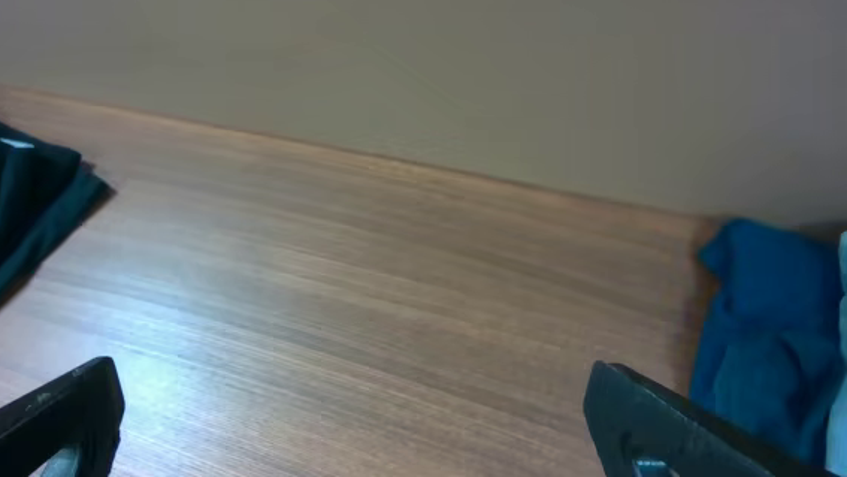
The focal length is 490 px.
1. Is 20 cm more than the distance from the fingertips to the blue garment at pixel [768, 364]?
nope
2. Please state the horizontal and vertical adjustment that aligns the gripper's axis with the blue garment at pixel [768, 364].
30.5 cm to the right, 18.9 cm down
